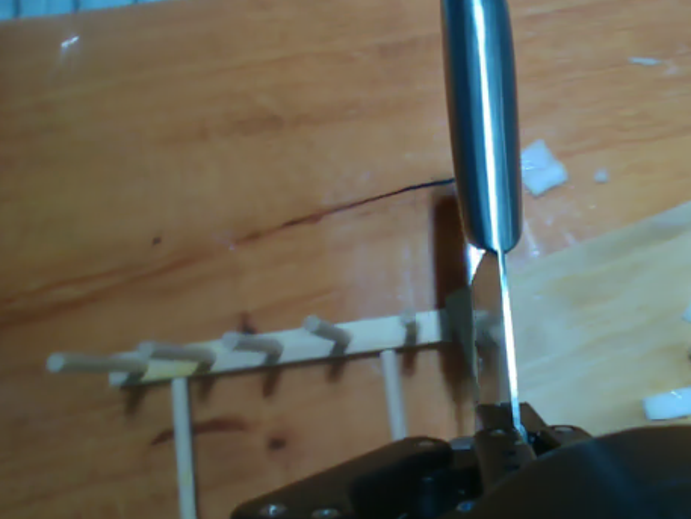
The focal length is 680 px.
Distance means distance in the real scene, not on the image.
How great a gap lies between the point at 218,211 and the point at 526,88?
0.220 m

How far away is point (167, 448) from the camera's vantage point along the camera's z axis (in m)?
0.436

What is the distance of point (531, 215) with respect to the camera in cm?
43.0

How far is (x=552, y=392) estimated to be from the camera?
0.390m

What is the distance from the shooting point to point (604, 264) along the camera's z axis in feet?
1.312

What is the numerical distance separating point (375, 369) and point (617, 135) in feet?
0.709

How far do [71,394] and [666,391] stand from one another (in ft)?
1.198

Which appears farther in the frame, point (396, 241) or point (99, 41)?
point (99, 41)

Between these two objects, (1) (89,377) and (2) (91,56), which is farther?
(2) (91,56)

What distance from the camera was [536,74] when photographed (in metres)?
0.448

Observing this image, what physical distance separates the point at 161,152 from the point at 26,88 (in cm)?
11.2

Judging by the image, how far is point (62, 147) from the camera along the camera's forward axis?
48.8 centimetres

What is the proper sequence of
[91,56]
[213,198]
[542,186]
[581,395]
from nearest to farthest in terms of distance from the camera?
[581,395] → [542,186] → [213,198] → [91,56]

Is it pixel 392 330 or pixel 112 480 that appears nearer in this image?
pixel 392 330

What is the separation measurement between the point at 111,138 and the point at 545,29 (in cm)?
30.5

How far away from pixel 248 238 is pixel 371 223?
0.082 meters

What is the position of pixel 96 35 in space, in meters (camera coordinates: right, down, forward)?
(-0.177, -0.159, 0.502)

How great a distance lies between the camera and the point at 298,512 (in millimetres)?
109

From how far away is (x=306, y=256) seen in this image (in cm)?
44.8

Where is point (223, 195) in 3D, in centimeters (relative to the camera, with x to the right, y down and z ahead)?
(-8.2, -4.2, 46.4)

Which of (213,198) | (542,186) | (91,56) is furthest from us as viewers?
(91,56)

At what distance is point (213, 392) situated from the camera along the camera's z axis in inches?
17.27

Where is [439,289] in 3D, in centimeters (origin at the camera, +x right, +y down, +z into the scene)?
(6.0, 1.9, 43.0)
